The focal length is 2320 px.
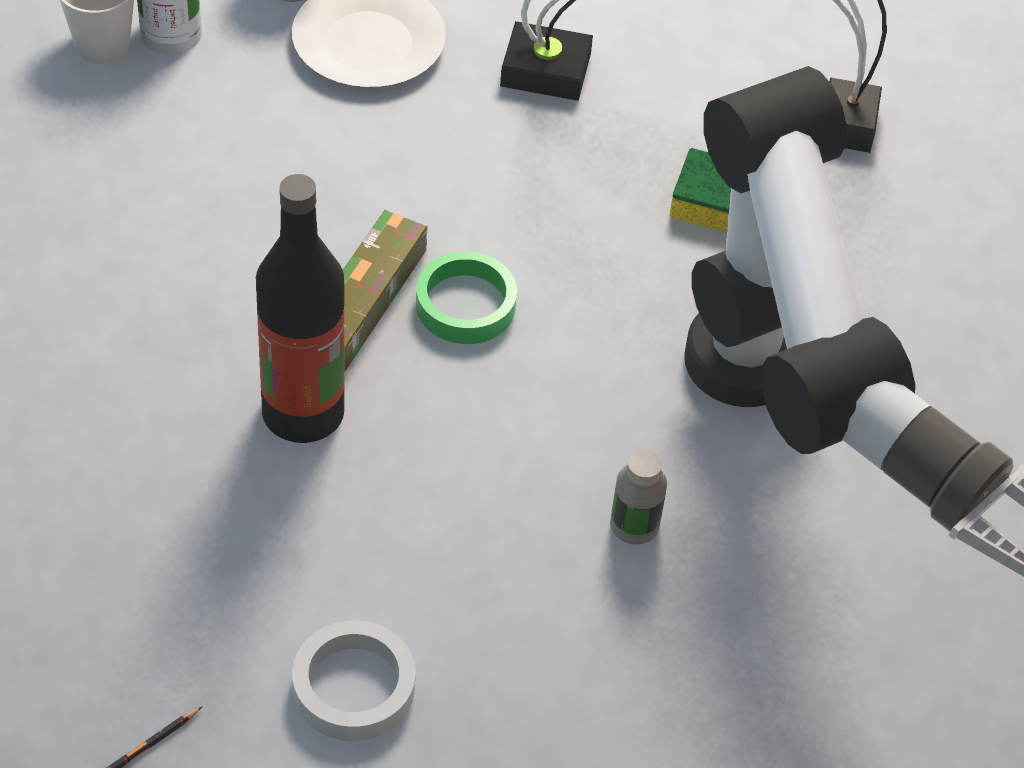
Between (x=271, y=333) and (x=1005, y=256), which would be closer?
(x=271, y=333)

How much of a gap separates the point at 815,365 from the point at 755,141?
0.223 metres

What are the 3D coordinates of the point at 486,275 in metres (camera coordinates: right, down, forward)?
(-0.025, -0.105, 2.247)

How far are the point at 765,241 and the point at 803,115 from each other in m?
0.117

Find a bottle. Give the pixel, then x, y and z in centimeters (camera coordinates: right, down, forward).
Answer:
(300, 323), at (-18.1, -5.2, 198.6)

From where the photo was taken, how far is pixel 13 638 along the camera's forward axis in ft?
6.482

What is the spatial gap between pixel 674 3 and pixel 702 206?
324mm

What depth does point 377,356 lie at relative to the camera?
86.11 inches

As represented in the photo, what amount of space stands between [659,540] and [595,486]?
0.263 feet

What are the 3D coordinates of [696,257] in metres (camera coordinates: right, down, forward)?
(0.182, -0.125, 2.287)

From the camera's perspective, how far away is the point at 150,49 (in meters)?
2.423

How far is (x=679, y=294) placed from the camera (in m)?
2.256

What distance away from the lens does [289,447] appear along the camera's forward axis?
2.116 m

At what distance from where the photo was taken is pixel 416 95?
7.885ft

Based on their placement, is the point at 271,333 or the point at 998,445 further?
the point at 998,445

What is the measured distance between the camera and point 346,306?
7.136 feet

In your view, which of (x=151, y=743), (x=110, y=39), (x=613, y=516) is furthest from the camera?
(x=110, y=39)

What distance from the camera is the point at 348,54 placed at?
7.970 ft
